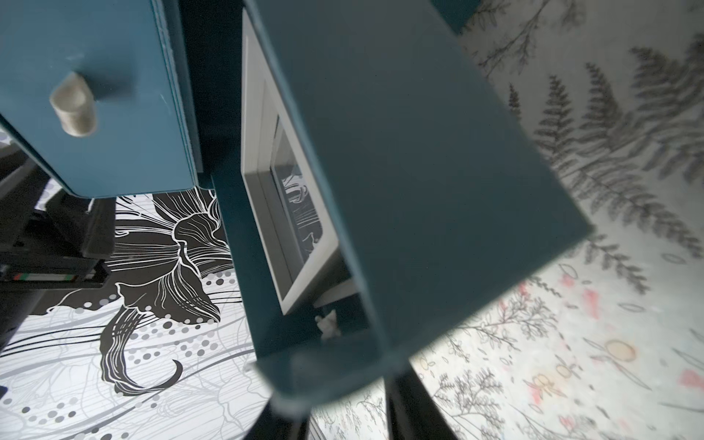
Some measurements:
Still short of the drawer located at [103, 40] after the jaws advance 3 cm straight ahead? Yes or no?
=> Yes.
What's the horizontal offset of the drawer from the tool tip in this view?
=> 10.2 cm left.
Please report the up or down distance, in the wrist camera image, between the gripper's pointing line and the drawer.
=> 10.4 cm up.
